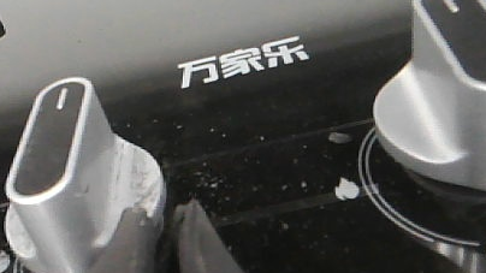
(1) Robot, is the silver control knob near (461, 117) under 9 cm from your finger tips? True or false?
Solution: True
